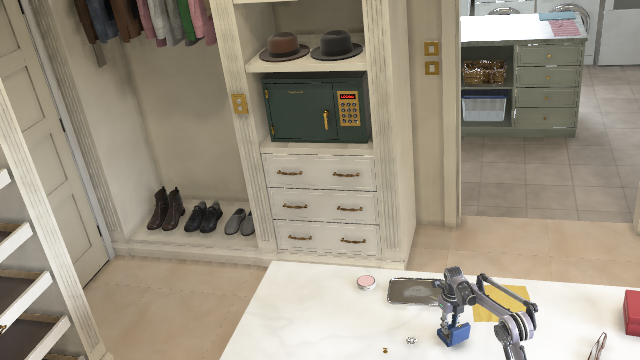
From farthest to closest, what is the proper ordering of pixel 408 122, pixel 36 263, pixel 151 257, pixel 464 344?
pixel 151 257, pixel 408 122, pixel 36 263, pixel 464 344

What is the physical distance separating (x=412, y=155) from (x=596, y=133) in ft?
6.852

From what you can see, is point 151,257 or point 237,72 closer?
point 237,72

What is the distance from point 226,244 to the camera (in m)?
4.100

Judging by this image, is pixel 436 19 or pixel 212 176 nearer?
pixel 436 19

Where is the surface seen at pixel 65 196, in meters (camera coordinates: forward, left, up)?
(3.874, 1.613, -0.105)

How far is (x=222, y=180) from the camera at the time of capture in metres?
4.518

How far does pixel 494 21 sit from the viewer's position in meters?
5.264

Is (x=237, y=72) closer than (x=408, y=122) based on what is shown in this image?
Yes

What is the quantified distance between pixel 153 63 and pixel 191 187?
982mm

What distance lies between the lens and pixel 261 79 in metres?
3.470

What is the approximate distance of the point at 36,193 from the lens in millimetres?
2820

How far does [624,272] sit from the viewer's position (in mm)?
3604

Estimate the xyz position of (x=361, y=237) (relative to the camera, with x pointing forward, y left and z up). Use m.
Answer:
(3.759, -0.255, -0.354)

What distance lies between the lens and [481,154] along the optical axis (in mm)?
5057

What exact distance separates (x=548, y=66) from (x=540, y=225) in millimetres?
1447

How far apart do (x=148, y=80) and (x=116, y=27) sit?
541mm

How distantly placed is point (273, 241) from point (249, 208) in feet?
1.960

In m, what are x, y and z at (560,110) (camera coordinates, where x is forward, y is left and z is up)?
(4.990, -1.964, 0.567)

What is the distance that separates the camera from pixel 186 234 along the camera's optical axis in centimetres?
426.4

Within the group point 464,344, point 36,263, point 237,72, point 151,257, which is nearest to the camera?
point 464,344

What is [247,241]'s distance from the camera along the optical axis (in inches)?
161.52

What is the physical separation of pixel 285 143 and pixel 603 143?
285.9 cm
